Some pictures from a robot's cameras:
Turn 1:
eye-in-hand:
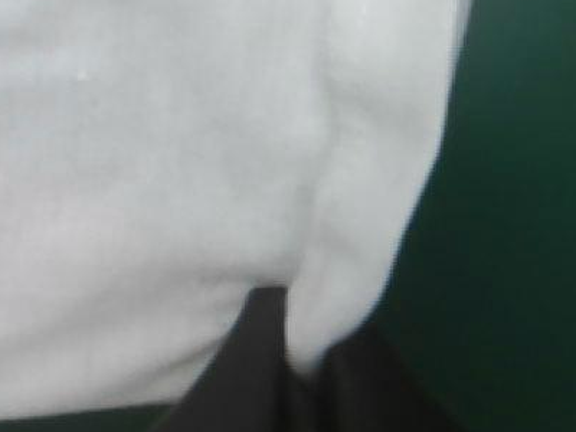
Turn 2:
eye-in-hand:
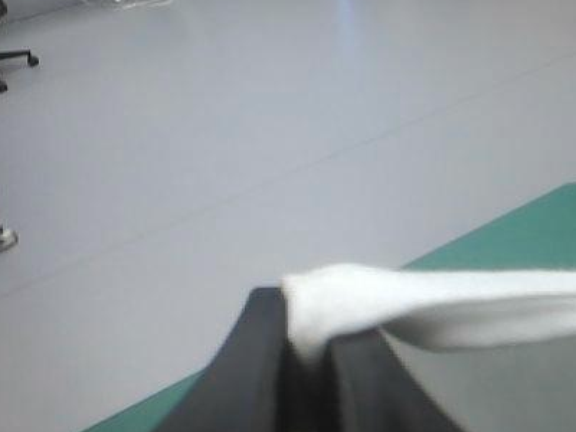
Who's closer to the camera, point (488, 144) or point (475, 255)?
Point (475, 255) is the nearer one.
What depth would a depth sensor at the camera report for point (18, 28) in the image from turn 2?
It's roughly 495.0 centimetres from the lens.
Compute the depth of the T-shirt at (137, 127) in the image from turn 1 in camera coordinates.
About 10.4 centimetres.
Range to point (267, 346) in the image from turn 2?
The depth is 9.6 centimetres.
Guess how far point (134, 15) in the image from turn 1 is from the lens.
I'd say 9.7 centimetres.
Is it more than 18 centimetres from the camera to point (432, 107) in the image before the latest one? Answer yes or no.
no
